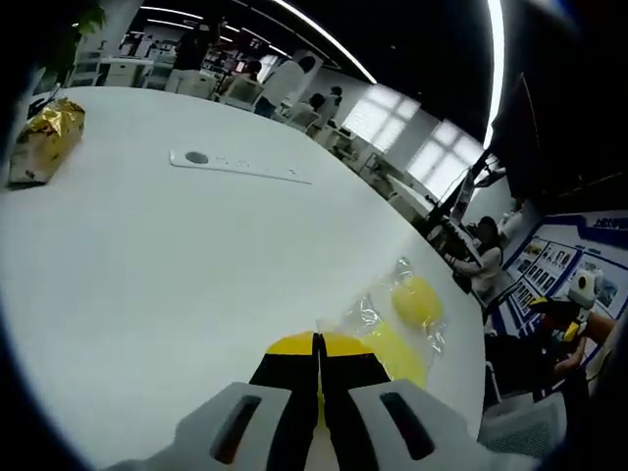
The 3D distance between the spot at (334, 138) and the spot at (488, 187) comes to 3.71 metres.
When the spot at (264, 101) and the spot at (487, 289) are compared by distance to the camera, the closer is the spot at (487, 289).
In the real scene, the spot at (264, 101) and the spot at (487, 289) are separated by 3.39 metres, point to point.
Seen from the camera, the spot at (282, 319) lies at a depth of 0.16 metres.
A straight line from the spot at (489, 167) to the spot at (282, 319) would be 1.99 metres long.
